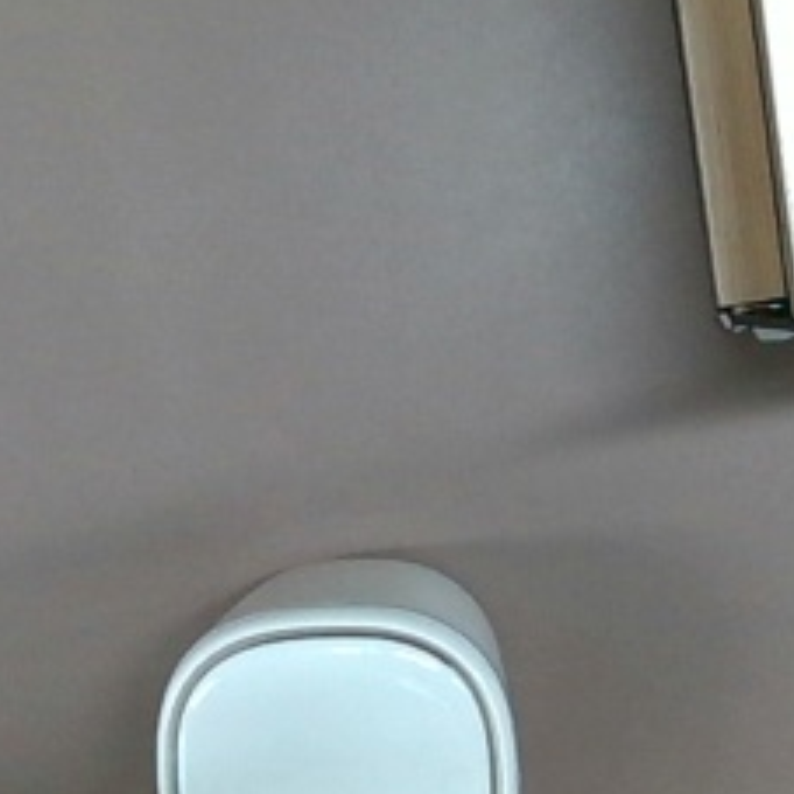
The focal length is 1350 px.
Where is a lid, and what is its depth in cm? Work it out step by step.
Location: (334, 760)
Edges: (162, 783), (512, 783)
Span in pixels = 512 − 162 = 350 px
True span ≈ 13.0 cm
Distance from the camera = focal length × true span ÷ span in pixels = 1350 × 13.0 ÷ 350 = 50.1 cm
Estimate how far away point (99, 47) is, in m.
0.59
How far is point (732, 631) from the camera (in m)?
0.62
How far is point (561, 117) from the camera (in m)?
0.59
